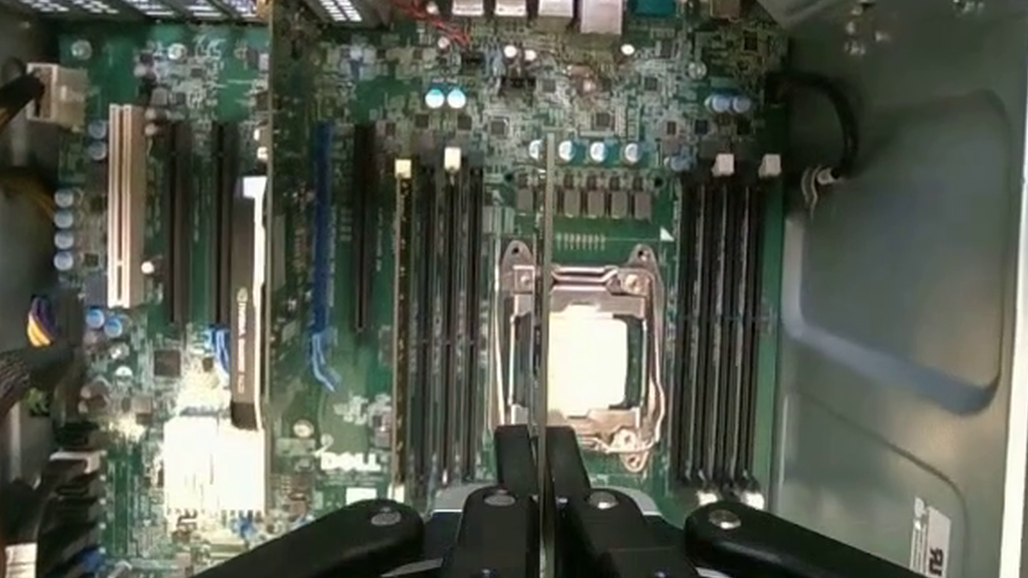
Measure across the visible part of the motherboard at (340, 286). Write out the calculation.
Physical size ≈ 30.7 cm
Endpoints: (86, 319), (780, 230)
Size in pixels = √((780 − 86)² + (319 − 230)²) = 700 px
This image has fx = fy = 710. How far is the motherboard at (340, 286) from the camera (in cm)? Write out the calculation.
Distance = focal length × physical size / size in pixels = 710 × 30.7 / 700 = 31.1 cm
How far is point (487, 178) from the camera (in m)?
0.312
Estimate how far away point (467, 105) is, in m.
0.310
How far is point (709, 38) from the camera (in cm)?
31.2
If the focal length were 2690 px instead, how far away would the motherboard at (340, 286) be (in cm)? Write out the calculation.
Distance = focal length × physical size / size in pixels = 2690 × 30.7 / 700 = 118.0 cm
